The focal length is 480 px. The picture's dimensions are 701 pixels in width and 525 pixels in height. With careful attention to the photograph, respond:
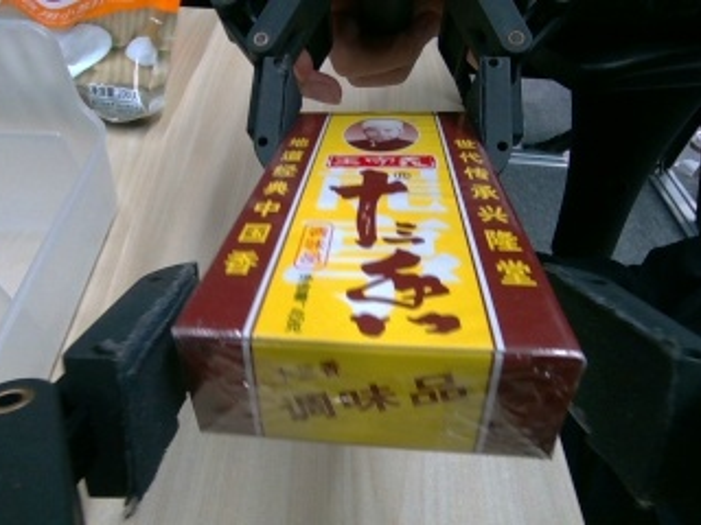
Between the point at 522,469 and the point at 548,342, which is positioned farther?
the point at 522,469

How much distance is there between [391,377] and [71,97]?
23.1cm

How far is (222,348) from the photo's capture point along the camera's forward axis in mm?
68

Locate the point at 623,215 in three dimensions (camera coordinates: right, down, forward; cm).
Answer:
(24.8, -4.3, 44.4)

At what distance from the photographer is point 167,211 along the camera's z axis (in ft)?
0.861

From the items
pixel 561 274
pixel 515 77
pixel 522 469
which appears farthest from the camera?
pixel 522 469

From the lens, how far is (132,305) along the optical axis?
7.4 centimetres

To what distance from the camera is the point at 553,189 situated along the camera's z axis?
128.4 cm

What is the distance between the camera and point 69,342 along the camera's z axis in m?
0.202

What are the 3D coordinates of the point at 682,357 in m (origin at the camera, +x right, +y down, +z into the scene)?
(0.044, 0.013, 0.065)

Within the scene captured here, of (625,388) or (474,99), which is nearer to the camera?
(625,388)

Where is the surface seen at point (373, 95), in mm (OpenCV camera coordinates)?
(17, -126, 360)

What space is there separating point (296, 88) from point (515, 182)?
123.5 centimetres

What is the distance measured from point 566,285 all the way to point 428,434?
1.43 inches

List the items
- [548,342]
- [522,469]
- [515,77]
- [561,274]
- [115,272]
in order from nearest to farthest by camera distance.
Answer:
[548,342] → [561,274] → [515,77] → [522,469] → [115,272]

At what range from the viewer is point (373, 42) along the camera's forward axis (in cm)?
22.5

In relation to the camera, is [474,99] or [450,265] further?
[474,99]

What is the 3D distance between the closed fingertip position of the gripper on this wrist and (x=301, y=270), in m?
0.037

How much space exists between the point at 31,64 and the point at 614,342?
25.4 cm

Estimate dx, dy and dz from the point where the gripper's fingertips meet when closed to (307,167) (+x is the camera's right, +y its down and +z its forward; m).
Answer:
(-0.014, -0.031, 0.001)

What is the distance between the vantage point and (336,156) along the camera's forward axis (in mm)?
121

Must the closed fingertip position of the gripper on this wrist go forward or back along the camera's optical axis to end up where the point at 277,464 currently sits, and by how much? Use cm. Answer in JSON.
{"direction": "forward", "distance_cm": 6.3}

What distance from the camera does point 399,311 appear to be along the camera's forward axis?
7.1cm

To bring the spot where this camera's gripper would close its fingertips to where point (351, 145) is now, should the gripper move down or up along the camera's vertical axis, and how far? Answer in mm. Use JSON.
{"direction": "up", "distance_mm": 39}

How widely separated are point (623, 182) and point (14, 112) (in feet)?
1.450

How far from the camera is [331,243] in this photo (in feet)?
0.280

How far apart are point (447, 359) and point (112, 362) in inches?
1.75
